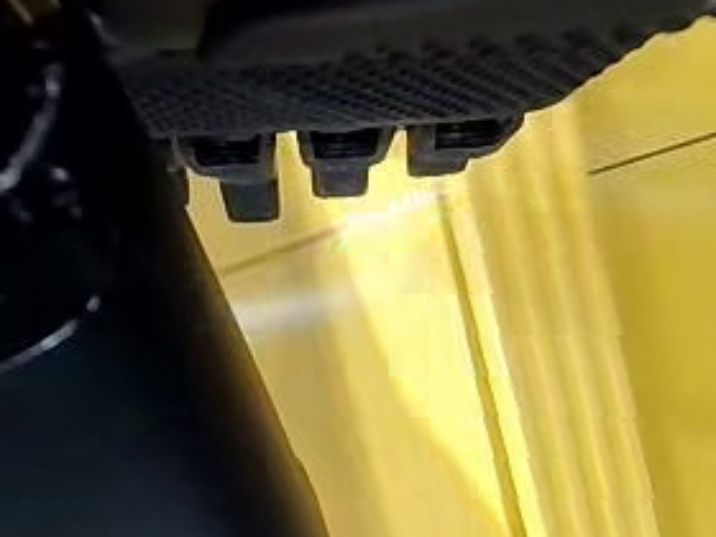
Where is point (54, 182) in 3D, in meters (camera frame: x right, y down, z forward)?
(-0.021, -0.006, 0.053)

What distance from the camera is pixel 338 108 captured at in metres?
0.081

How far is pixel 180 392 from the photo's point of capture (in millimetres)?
60

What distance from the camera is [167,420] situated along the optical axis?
59 mm

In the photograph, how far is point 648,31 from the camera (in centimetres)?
7.2

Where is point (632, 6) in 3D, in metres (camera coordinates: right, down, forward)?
(0.020, -0.019, 0.063)

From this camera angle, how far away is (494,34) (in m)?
0.066

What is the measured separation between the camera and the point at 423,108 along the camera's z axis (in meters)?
0.083

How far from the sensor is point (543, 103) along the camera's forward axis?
86mm

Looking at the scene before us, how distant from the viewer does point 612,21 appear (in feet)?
0.216

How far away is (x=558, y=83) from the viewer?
0.079m

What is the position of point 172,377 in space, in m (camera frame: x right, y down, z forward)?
(-0.015, 0.008, 0.059)
